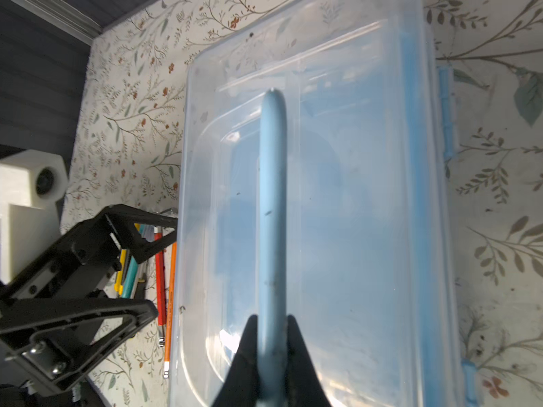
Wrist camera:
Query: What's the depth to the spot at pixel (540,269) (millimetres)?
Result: Estimated at 147 millimetres.
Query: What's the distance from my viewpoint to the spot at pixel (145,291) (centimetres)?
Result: Roughly 37.7 centimetres.
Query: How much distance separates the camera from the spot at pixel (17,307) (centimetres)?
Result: Its depth is about 13.8 centimetres.
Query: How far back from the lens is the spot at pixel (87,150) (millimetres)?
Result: Depth: 561 millimetres.
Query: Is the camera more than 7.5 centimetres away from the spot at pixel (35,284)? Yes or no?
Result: yes
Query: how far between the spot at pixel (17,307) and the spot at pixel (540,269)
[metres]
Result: 0.327 metres or so.
